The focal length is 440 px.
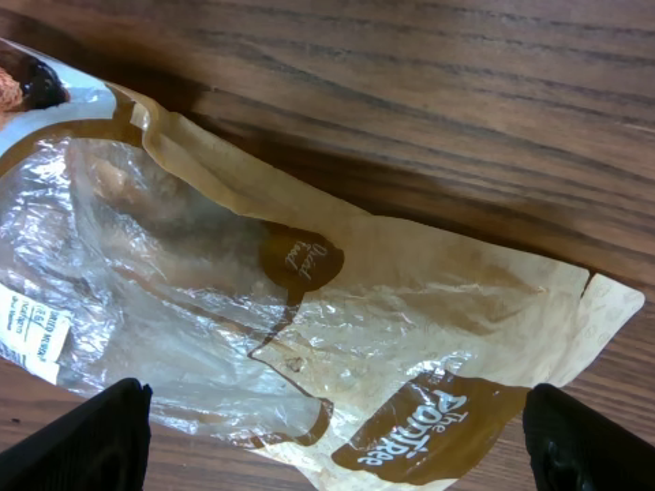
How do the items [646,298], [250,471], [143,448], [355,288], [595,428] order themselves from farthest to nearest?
[250,471], [646,298], [355,288], [143,448], [595,428]

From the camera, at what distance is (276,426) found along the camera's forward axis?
6.76 inches

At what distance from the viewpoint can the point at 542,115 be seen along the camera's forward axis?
12.1 cm

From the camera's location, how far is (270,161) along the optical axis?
14.1 centimetres

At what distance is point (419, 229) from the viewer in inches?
5.19

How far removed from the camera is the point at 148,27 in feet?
0.421

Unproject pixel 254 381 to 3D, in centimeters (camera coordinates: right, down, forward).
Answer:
(-2.2, 4.1, 13.5)

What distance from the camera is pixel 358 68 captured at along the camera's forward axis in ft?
0.405

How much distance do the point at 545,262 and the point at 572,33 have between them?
0.062 m

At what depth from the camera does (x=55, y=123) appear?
0.360 feet

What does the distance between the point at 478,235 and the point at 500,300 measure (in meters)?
0.026

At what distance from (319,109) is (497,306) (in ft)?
0.251

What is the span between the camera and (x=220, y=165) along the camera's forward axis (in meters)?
0.128

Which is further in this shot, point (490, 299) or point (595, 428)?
point (490, 299)

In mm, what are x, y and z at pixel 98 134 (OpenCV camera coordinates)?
(-56, -27, 111)

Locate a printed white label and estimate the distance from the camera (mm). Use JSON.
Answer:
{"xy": [11, 328], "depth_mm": 142}

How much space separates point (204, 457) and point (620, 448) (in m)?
0.201

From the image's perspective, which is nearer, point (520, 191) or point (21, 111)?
point (21, 111)
